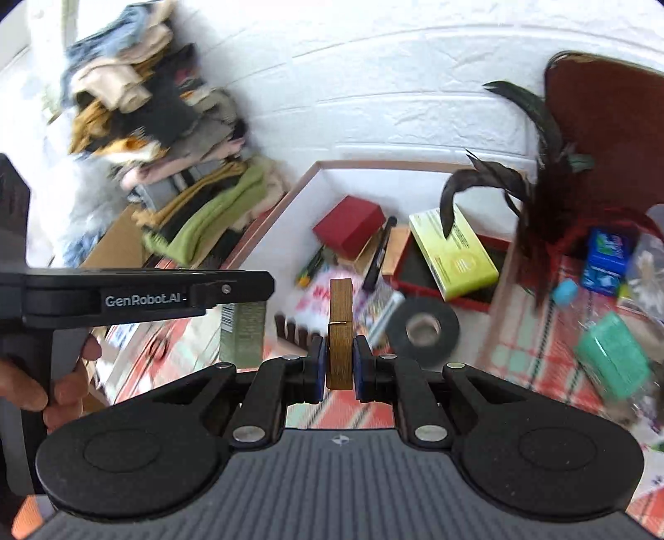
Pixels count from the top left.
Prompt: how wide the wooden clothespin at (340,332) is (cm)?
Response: I'd say 1.2 centimetres.

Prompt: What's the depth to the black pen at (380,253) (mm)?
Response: The depth is 417 millimetres.

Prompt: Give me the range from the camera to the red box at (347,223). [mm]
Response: The depth is 426 millimetres.

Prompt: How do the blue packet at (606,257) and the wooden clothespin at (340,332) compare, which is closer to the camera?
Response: The wooden clothespin is nearer.

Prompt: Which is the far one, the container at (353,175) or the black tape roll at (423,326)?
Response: I think the container.

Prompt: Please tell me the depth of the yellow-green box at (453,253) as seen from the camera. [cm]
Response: 33.6 centimetres, roughly.

